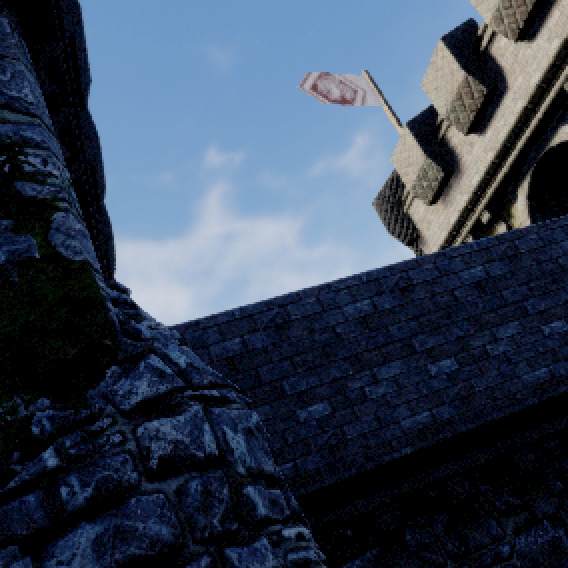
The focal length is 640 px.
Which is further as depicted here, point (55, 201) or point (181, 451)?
point (55, 201)

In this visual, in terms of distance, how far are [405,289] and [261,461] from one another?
4.71m

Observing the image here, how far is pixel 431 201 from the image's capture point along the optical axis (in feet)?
55.8

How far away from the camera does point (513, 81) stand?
536 inches

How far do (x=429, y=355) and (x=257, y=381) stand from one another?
233 centimetres

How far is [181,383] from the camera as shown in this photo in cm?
481

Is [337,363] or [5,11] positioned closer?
[5,11]

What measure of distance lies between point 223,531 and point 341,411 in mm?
3811

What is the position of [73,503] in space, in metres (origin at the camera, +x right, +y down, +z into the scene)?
(-1.35, 1.41, 4.03)

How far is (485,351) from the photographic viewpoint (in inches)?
336

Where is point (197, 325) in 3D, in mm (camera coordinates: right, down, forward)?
(-1100, 544, 8130)

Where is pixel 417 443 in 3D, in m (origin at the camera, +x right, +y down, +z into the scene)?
(1.63, 1.96, 7.68)

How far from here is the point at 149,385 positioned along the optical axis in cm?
471

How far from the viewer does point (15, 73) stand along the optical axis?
627 cm

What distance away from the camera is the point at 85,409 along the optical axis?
14.7 ft

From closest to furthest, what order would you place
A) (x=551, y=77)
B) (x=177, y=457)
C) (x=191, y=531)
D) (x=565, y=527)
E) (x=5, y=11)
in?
1. (x=191, y=531)
2. (x=177, y=457)
3. (x=5, y=11)
4. (x=565, y=527)
5. (x=551, y=77)

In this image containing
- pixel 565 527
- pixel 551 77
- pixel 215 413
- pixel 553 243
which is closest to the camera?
pixel 215 413

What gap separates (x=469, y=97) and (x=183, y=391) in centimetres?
1187

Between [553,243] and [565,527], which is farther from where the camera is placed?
[553,243]

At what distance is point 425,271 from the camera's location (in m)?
9.12

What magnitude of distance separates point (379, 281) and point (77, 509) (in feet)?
18.9

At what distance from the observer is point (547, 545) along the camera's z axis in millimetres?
7709

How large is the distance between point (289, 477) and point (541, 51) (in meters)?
10.0
